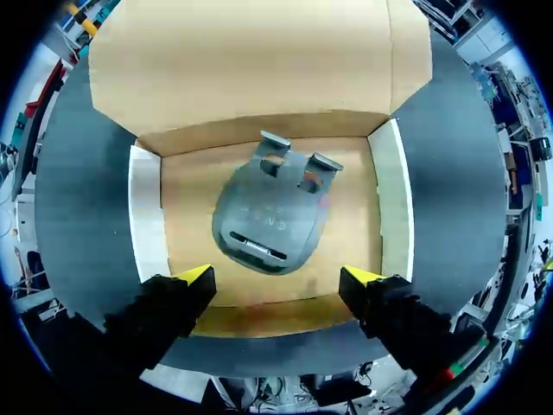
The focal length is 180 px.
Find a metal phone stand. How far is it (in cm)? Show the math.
Position in the image: (271, 215)
Edge pixels: (225, 184), (323, 228)
Size in the image = sqrt((323 - 225)^2 + (228 - 184)^2) = 107 px
Real size: about 7.8 cm
Distance from the camera = focal length * real size / size in the image = 180 * 7.8 / 107 = 13.1 cm
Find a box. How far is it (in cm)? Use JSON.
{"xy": [146, 208], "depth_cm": 11.4}
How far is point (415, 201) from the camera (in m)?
0.143
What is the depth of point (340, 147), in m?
0.138
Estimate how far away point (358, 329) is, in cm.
13.9
